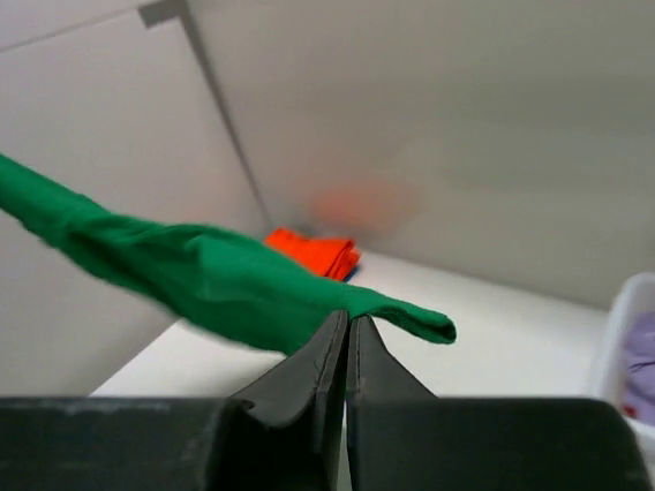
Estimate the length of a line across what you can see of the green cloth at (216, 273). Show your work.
Real span ≈ 4.9 cm
Opposite edges: (196, 324), (233, 232)
Span in the image = √((233 − 196)² + (324 − 232)²) = 99 px
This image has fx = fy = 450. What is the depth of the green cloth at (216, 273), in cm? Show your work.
Distance = focal length × real span / span in the image = 450 × 4.9 / 99 = 22.3 cm
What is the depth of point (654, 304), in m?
0.644
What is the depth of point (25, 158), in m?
0.709
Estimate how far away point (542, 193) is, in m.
0.673
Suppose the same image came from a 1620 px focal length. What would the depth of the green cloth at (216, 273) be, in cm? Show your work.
Distance = focal length × real span / span in the image = 1620 × 4.9 / 99 = 80.2 cm
